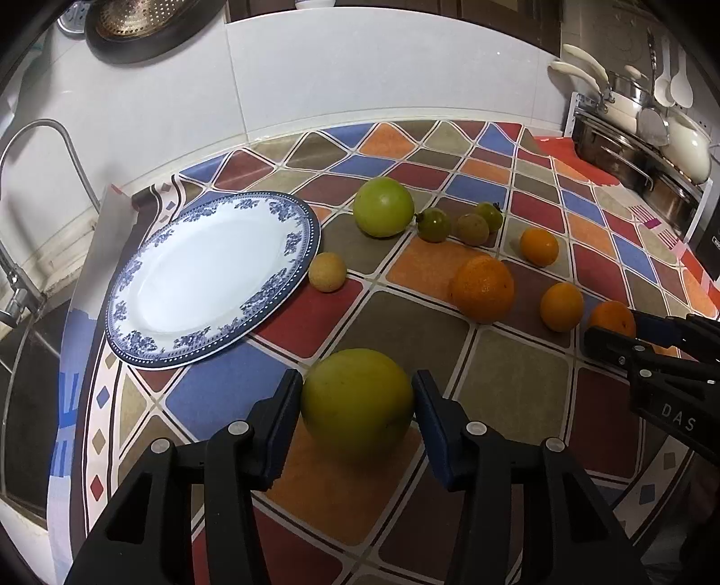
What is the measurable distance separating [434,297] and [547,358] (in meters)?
0.088

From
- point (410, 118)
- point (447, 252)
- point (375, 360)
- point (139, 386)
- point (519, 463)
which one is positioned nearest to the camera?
point (519, 463)

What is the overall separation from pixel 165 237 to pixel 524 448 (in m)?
0.343

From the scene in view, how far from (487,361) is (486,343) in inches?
0.50

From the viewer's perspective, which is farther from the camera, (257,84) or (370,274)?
(257,84)

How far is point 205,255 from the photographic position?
0.227 m

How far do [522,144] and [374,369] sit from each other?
21.77 inches

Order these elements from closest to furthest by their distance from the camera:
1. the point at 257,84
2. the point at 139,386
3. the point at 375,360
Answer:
the point at 375,360, the point at 139,386, the point at 257,84

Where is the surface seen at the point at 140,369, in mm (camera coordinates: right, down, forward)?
(-159, 47, 154)

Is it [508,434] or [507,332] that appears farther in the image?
[507,332]

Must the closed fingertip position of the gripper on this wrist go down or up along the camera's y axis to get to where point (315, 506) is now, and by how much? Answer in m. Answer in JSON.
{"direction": "down", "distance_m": 0.059}

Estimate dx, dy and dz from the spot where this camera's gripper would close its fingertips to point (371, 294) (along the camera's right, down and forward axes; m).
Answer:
(0.010, -0.042, 0.054)

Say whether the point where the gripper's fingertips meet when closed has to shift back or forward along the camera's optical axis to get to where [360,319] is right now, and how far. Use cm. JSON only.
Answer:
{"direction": "forward", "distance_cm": 4.2}

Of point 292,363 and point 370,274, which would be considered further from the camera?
point 370,274

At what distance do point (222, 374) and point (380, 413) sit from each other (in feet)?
0.351

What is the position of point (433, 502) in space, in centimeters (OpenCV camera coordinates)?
(3.5, 9.1, 10.1)

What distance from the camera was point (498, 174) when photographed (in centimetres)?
31.3

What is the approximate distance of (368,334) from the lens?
0.542ft

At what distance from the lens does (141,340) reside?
0.159 meters

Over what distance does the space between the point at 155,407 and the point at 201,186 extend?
0.321 meters

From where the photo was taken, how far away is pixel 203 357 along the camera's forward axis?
144 mm

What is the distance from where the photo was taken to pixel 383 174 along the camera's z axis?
0.309 metres

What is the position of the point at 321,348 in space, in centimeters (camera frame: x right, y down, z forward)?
(-2.1, 2.5, 16.1)

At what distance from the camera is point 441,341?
0.520 feet

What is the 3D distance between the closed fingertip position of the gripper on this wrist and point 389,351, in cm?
3.3

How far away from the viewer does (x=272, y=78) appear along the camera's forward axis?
10.86 inches

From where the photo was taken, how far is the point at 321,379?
4.04 inches
